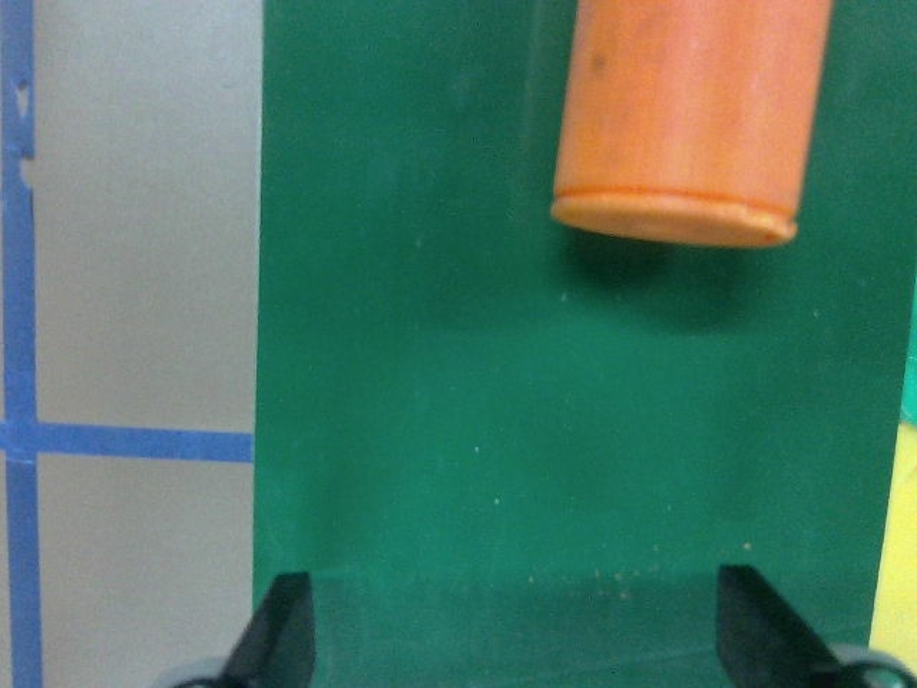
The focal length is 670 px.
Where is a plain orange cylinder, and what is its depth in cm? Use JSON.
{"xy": [689, 108], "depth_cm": 11.7}
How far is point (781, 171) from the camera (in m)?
0.12
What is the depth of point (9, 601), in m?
0.22
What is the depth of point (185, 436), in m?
0.22
